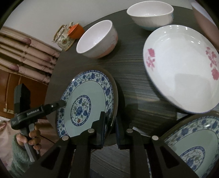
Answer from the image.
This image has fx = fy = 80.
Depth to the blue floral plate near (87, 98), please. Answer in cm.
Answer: approximately 17.7 centimetres
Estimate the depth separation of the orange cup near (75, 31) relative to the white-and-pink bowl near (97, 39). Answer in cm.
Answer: approximately 7.9 centimetres
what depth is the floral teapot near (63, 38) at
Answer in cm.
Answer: approximately 33.2 centimetres
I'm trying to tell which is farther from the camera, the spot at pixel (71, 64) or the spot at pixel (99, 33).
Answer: the spot at pixel (71, 64)
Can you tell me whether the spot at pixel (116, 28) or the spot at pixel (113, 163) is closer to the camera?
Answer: the spot at pixel (113, 163)
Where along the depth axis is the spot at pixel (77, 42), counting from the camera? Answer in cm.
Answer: approximately 35.8 centimetres
